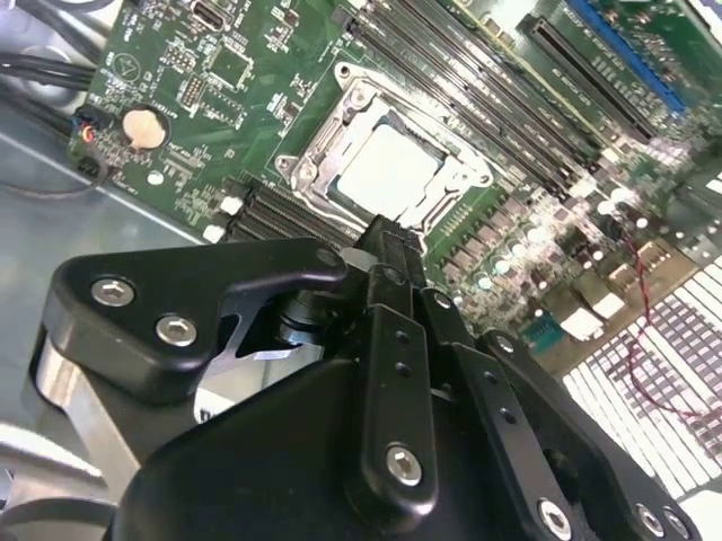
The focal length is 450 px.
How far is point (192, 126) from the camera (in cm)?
22.8
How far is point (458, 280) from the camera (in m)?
0.284
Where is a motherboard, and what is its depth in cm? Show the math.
Position in the image: (530, 134)
Opposite edges: (113, 176), (687, 176)
Apparent span = 687 - 113 = 574 px
Actual span ≈ 32.0 cm
Depth = focal length * actual span / apparent span = 450 * 32.0 / 574 = 25.1 cm
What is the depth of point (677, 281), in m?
0.248
